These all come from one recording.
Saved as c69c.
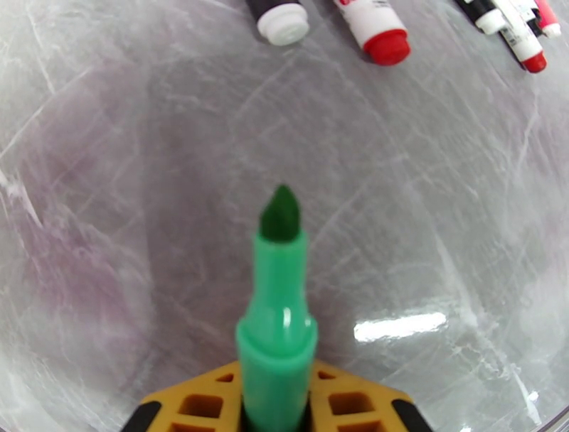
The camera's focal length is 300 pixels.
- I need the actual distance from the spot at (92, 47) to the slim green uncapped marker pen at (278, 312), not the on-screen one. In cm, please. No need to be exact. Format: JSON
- {"result_cm": 11}
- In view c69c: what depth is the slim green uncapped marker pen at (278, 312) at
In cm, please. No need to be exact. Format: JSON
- {"result_cm": 6}
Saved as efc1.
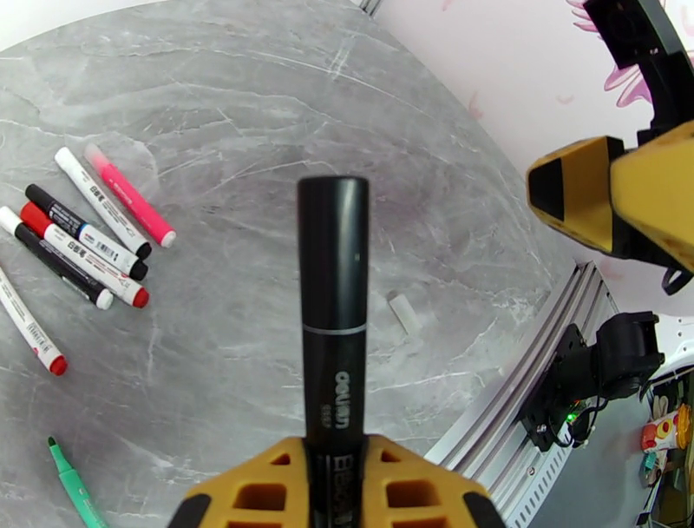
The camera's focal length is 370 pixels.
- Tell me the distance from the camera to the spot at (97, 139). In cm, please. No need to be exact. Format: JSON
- {"result_cm": 27}
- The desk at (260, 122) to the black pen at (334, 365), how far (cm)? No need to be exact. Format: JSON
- {"result_cm": 35}
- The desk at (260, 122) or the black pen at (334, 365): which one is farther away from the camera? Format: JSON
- {"result": "desk"}
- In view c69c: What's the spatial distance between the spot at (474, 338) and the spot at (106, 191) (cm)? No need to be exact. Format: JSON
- {"result_cm": 15}
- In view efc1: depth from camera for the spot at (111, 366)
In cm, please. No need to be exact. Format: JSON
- {"result_cm": 21}
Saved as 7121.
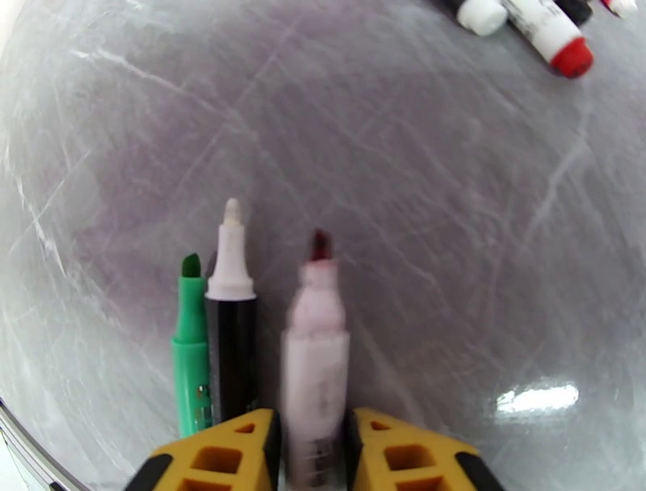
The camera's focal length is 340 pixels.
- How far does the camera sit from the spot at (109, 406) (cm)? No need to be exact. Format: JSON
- {"result_cm": 13}
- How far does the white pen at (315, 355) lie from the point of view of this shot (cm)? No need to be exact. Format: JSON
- {"result_cm": 8}
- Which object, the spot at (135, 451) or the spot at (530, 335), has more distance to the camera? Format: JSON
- {"result": "spot at (135, 451)"}
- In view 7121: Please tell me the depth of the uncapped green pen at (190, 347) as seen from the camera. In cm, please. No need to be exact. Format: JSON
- {"result_cm": 9}
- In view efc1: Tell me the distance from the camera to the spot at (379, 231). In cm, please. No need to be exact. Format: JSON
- {"result_cm": 36}
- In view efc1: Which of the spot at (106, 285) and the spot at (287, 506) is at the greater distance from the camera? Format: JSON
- {"result": "spot at (106, 285)"}
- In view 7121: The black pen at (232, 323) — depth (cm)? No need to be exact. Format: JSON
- {"result_cm": 9}
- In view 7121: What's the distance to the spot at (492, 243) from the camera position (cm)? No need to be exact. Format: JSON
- {"result_cm": 8}
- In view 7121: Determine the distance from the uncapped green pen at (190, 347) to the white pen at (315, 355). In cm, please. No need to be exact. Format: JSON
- {"result_cm": 4}
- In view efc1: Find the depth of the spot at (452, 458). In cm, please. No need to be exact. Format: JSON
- {"result_cm": 29}
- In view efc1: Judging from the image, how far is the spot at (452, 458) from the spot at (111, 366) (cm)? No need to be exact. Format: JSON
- {"result_cm": 29}
